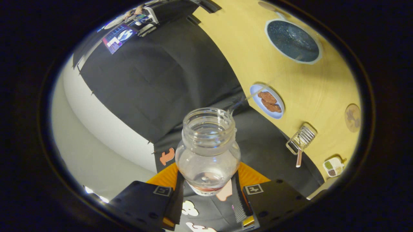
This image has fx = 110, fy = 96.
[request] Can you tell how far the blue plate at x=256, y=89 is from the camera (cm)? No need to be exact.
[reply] About 43 cm from the camera.
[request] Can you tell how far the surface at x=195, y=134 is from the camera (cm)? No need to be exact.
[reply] About 7 cm from the camera.
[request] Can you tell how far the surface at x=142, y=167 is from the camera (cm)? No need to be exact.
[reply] About 190 cm from the camera.
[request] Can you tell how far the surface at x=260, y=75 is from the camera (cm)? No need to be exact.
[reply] About 33 cm from the camera.
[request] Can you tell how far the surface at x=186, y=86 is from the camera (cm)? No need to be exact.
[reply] About 92 cm from the camera.
